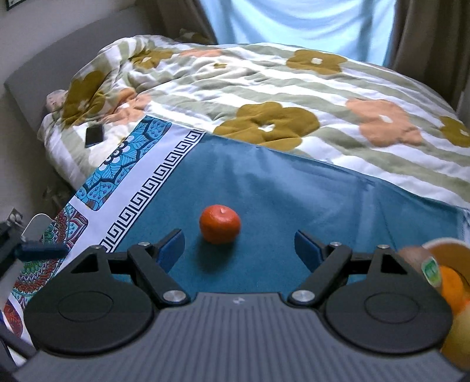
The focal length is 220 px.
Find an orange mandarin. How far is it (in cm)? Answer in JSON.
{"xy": [219, 223], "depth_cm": 18.9}
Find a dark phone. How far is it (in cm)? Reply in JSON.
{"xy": [95, 135], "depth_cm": 69.3}
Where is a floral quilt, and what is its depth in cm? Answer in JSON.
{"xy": [294, 88], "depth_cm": 72.5}
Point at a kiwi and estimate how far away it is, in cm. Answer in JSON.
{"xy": [417, 261], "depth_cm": 10.3}
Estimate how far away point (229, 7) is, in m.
1.151
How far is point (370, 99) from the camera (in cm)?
65.3
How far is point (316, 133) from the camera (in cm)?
56.6
